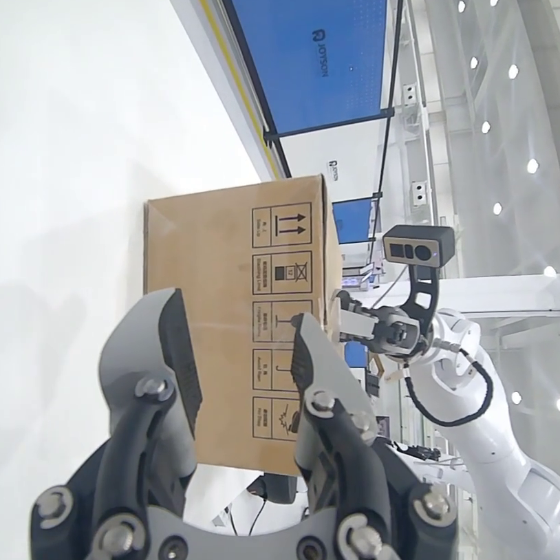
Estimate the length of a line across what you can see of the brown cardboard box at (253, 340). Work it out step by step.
True span ≈ 23.2 cm
Edge pixels: (230, 189), (273, 471)
Span in pixels = √((273 − 230)² + (471 − 189)²) = 285 px
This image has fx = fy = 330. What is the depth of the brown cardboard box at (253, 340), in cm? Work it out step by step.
Depth = focal length × true span ÷ span in pixels = 330 × 23.2 ÷ 285 = 26.9 cm
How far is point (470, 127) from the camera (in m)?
6.192
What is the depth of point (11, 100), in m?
0.181
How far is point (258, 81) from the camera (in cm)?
249.3
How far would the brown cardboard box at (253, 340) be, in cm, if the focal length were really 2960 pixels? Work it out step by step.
Depth = focal length × true span ÷ span in pixels = 2960 × 23.2 ÷ 285 = 241.0 cm
